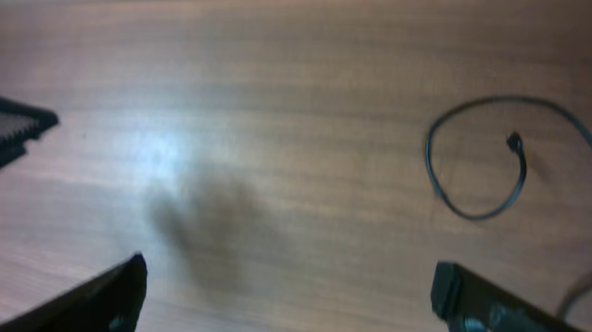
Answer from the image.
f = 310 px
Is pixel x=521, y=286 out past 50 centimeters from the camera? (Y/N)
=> N
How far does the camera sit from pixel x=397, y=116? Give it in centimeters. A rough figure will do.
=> around 46 centimeters
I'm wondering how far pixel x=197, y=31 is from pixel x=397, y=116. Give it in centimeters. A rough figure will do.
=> around 40 centimeters
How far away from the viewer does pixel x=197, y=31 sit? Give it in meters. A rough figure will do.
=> around 0.57 meters
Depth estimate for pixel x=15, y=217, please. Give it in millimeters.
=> around 527 millimeters
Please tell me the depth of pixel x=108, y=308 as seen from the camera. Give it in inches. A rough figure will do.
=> around 3 inches
